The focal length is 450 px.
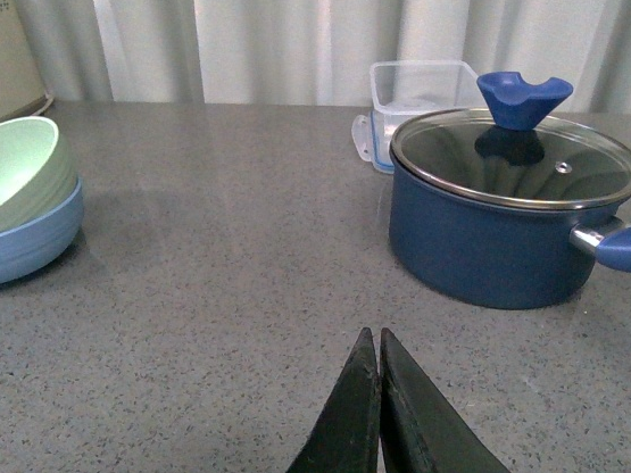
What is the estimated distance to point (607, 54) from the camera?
660 mm

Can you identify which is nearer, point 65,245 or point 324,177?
point 65,245

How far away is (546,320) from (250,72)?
0.570 metres

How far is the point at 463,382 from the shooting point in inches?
10.25

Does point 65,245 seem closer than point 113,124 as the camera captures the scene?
Yes

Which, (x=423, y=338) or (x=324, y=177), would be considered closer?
(x=423, y=338)

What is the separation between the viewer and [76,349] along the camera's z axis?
0.944 feet

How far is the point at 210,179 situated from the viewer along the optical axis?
1.626 ft

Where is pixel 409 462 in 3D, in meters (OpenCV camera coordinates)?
(0.015, 0.035, 0.070)

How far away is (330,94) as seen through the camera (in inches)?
27.78

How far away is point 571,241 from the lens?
270 millimetres

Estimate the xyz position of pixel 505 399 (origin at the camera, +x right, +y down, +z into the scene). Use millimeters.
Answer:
(107, 92, 250)

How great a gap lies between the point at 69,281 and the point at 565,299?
14.49 inches

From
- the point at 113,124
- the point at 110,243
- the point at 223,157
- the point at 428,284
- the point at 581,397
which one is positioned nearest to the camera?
the point at 581,397

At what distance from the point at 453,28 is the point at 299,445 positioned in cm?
59.3

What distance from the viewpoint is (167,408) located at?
25.0 cm

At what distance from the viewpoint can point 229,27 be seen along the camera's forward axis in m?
0.664

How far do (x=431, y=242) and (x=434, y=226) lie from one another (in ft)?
0.047

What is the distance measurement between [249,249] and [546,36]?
1.768 feet

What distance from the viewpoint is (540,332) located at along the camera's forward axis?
11.51 inches

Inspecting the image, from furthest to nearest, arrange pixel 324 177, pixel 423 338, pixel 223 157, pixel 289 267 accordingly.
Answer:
pixel 223 157
pixel 324 177
pixel 289 267
pixel 423 338

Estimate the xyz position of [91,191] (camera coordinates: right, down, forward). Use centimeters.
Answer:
(-23.3, -4.7, 47.5)

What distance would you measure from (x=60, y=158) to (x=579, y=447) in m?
0.369
